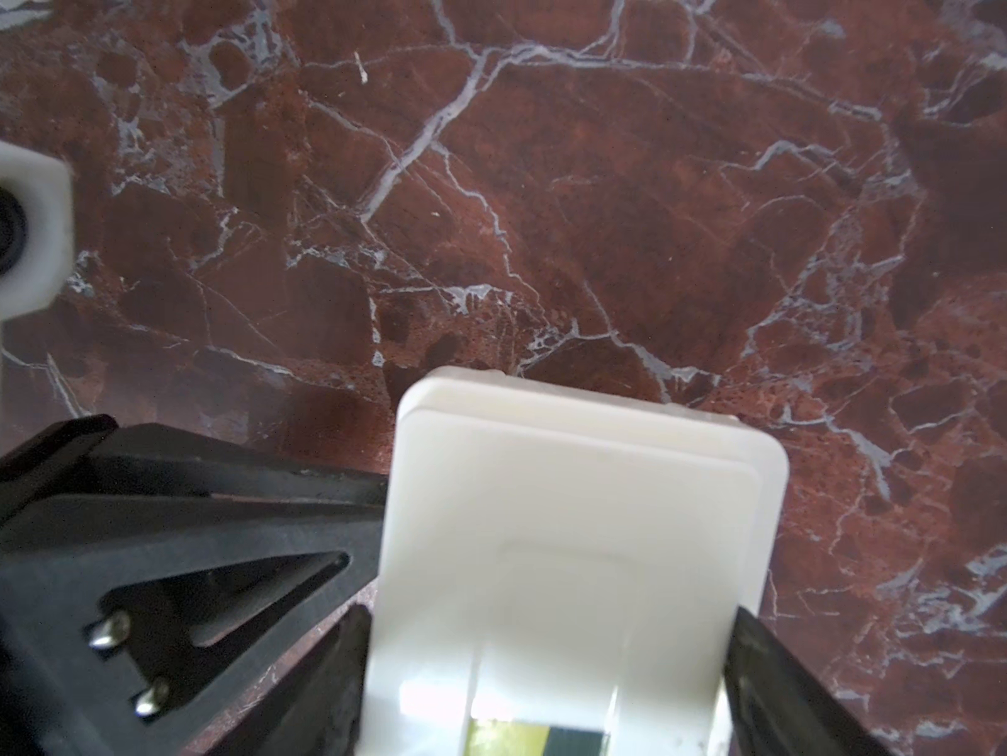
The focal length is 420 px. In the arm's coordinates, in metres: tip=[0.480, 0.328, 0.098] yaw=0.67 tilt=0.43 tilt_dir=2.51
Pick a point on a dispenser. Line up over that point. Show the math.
Dispenser: at (573, 523)
Where the gripper would land: (547, 621)
Offset right in the picture ≈ 0.006 m
Offset up in the picture ≈ 0.023 m
Picture right, in the arm's axes = (cos(yaw), sin(yaw)) = (cos(0.67), sin(0.67)) = (0.784, 0.621)
Picture up, in the arm's axes = (-sin(yaw), cos(yaw)) = (-0.621, 0.784)
Move = offset right × picture right + offset up × picture up = 0.006 × (0.784, 0.621) + 0.023 × (-0.621, 0.784) = (-0.010, 0.022) m
Target = tip + move = (0.480, 0.328) + (-0.010, 0.022) = (0.470, 0.350) m
Distance to move = √((-0.010)² + 0.022²) = 0.024 m
Lined up already (within 0.02 m)? 0.024 ≥ 0.02, so no
